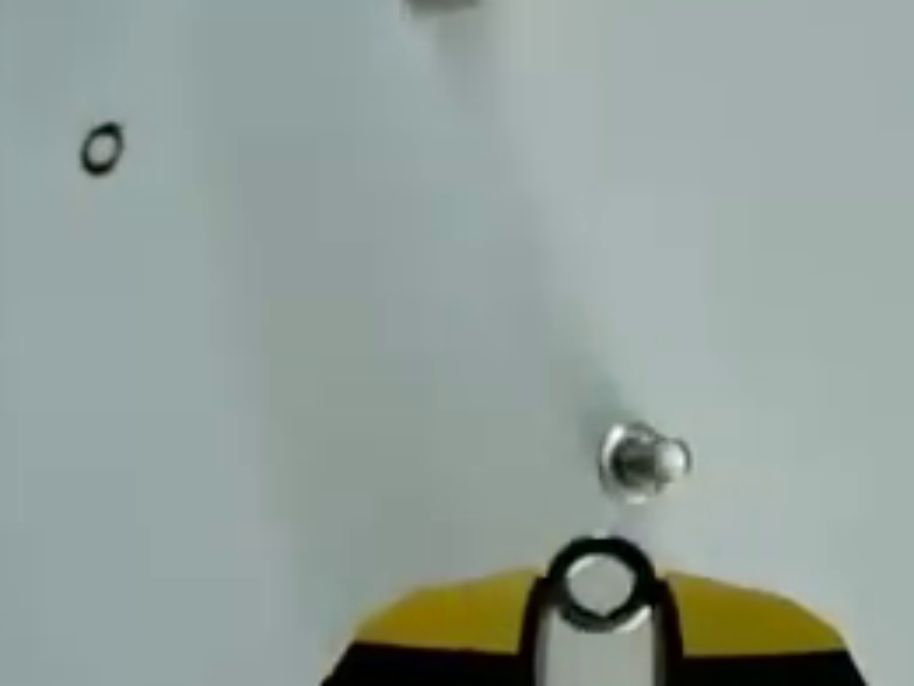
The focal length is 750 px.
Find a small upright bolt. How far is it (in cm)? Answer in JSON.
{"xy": [639, 453], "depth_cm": 19.3}
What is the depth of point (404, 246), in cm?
20.8
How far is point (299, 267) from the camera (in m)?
0.204
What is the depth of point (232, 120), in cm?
21.7
